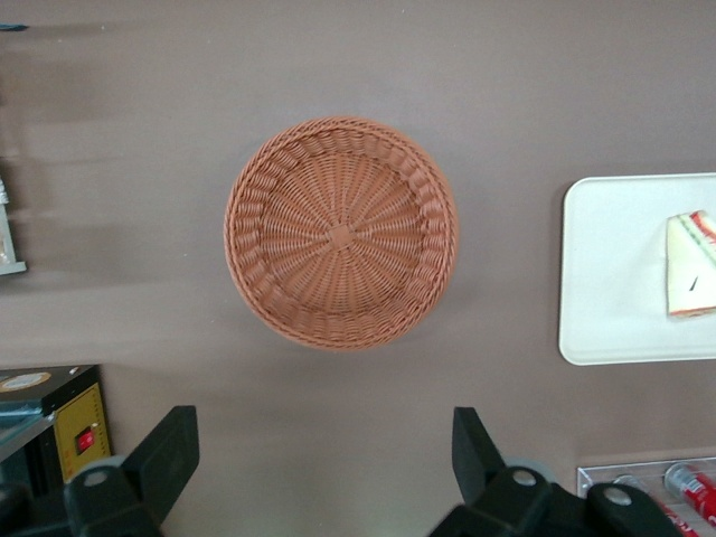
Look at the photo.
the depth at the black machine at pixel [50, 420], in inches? 20.1 inches
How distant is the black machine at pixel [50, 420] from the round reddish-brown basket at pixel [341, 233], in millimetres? 417 millimetres
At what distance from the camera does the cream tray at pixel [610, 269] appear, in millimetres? 608 millimetres
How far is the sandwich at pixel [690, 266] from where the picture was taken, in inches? 24.0 inches
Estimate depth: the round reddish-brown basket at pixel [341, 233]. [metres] 0.585 metres
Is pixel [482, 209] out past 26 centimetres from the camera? yes
